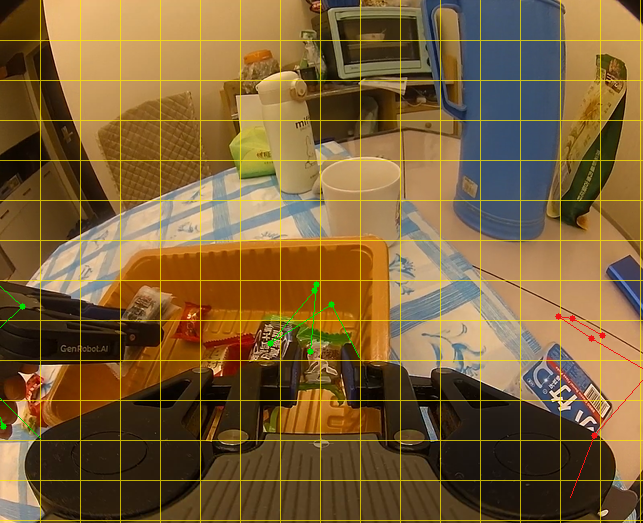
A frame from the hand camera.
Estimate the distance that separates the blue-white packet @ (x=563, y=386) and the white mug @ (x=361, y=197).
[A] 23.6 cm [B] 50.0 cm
[A] 23.6 cm

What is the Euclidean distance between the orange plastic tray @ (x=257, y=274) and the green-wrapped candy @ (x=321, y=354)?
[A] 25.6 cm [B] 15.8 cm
[B] 15.8 cm

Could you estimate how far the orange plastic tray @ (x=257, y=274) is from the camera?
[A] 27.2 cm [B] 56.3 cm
[A] 27.2 cm

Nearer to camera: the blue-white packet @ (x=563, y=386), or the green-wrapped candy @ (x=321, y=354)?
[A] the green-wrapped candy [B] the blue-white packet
[A] the green-wrapped candy

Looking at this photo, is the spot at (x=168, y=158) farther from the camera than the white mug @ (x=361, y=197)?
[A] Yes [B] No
[A] Yes

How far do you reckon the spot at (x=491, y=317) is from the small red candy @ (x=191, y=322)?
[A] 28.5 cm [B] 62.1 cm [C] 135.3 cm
[A] 28.5 cm

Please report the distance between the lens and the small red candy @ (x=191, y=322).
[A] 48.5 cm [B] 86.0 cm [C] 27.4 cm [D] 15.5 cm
[C] 27.4 cm

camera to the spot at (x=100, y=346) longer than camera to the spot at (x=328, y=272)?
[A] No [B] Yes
[A] No

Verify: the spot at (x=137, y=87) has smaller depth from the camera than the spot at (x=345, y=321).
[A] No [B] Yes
[A] No

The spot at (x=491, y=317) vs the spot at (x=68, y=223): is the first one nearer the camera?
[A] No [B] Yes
[B] Yes

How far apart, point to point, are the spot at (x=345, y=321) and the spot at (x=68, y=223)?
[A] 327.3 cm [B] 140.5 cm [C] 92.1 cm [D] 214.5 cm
[A] 327.3 cm

